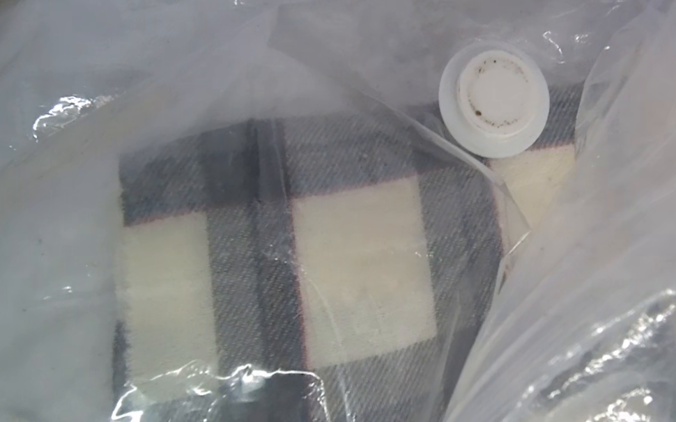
- the white valve cap near (493, 104) distance from viewpoint: 24.5 centimetres.
- closer: the folded grey-and-cream checked cloth near (311, 260) or the spot at pixel (277, 44): The folded grey-and-cream checked cloth near (311, 260).
- range to the spot at pixel (277, 42): 31.1 centimetres.
- nearer item, the spot at pixel (194, 12) vs the spot at pixel (247, 204): The spot at pixel (247, 204).
- which farther the spot at pixel (265, 32) or the spot at pixel (455, 200): The spot at pixel (265, 32).
- measured distance the folded grey-and-cream checked cloth near (311, 260) to the spot at pixel (194, 12): 16.5 centimetres.
- the spot at pixel (83, 123) z distance from camera: 30.2 centimetres.
